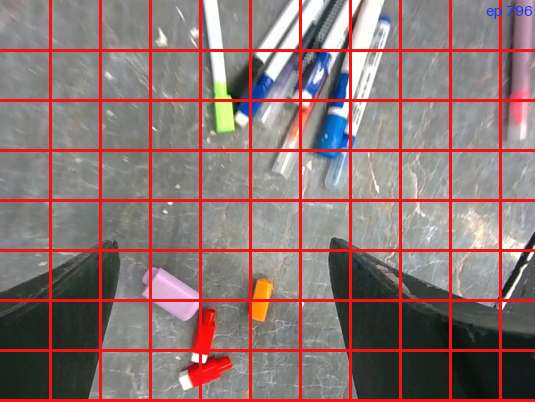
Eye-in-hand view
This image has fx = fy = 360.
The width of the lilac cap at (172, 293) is twenty-four millimetres.
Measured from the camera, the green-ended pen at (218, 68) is two hundred fifty-six millimetres away.
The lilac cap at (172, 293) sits two hundred fifty-eight millimetres from the camera.
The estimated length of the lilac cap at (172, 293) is forty-eight millimetres.
